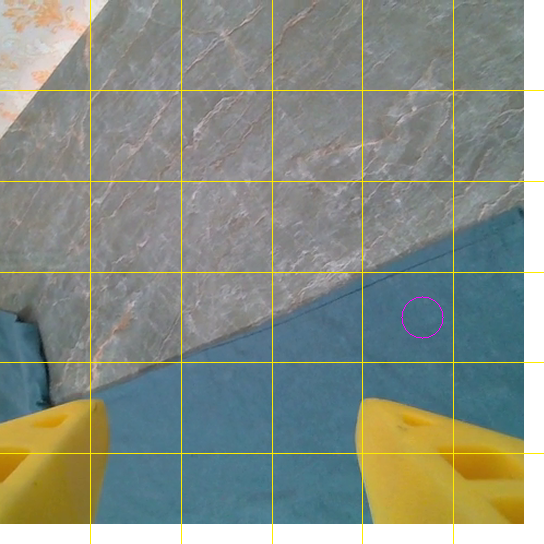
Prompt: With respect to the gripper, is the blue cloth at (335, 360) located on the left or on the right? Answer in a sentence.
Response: To reach the blue cloth at (335, 360), the hand has to go right.

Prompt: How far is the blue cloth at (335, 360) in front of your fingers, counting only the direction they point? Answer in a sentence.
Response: The axial distance from the jaws to the blue cloth at (335, 360) is 0.112 m.

